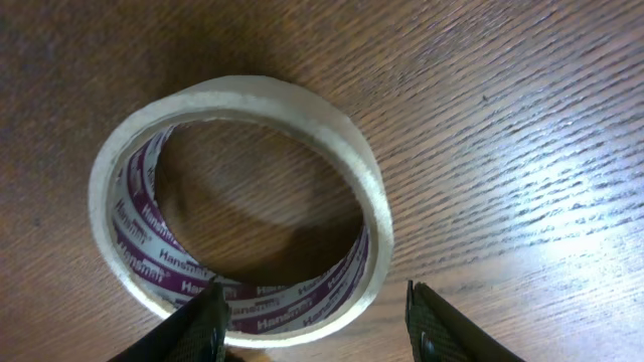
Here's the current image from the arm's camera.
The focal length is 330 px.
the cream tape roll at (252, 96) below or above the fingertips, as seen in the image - above
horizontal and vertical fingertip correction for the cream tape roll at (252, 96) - left by 0.015 m / up by 0.058 m
